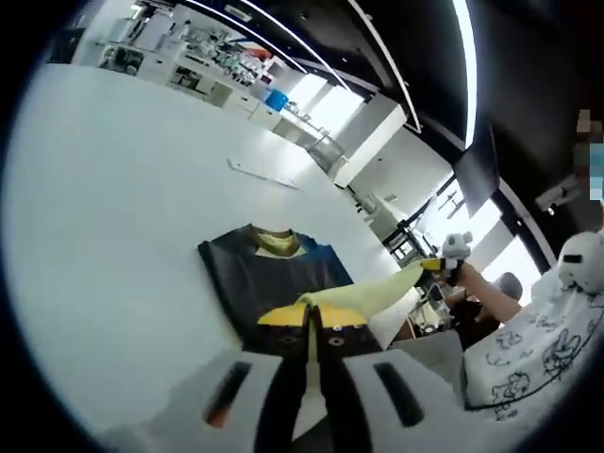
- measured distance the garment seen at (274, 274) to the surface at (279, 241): 9.4 centimetres
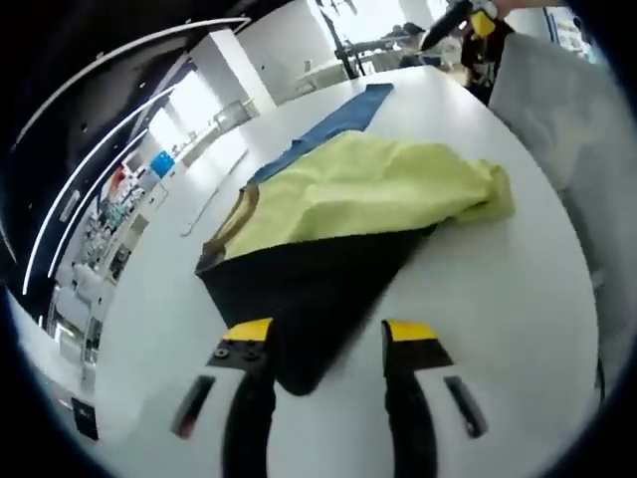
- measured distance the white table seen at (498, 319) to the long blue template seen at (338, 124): 39.0 centimetres
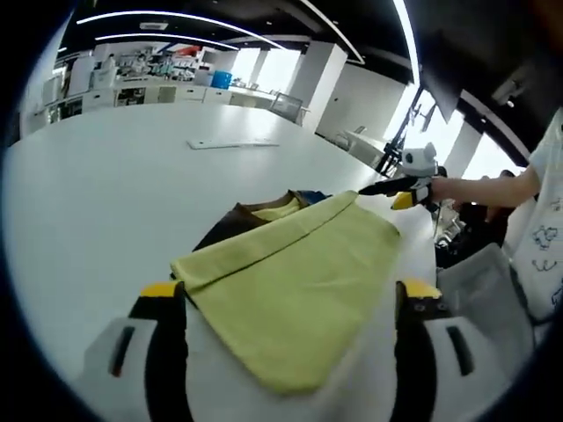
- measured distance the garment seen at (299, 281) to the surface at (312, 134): 87.9 centimetres
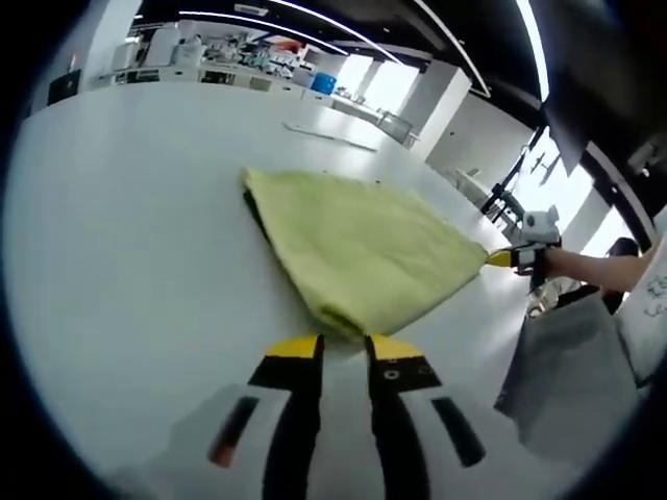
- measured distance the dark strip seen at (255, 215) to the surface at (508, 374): 33.1 centimetres
